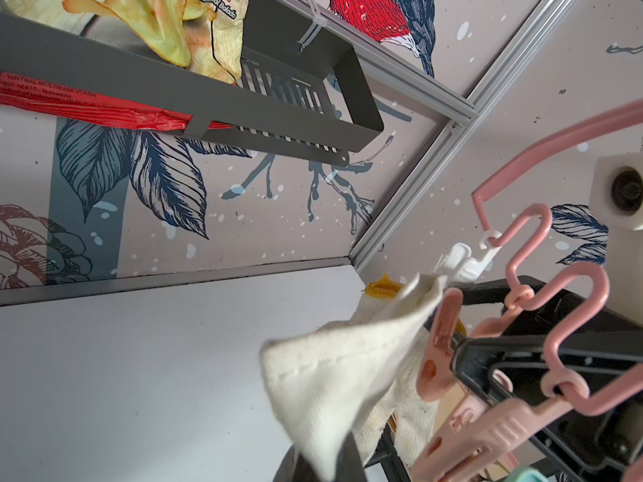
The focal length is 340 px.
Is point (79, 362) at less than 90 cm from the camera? Yes.
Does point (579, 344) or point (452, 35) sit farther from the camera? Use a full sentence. Seen from the camera, of point (579, 344) and point (452, 35) the further one is point (452, 35).
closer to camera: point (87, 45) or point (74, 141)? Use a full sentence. Between point (74, 141) and point (87, 45), the nearer to the camera turns out to be point (87, 45).
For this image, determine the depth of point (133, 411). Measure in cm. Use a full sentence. Point (133, 411) is at a depth of 40.9 cm.
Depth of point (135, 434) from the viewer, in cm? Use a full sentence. From where the picture was taken, point (135, 434) is about 39.5 cm away.
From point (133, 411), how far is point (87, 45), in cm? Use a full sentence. From point (133, 411) to point (87, 45) it is 38.0 cm.
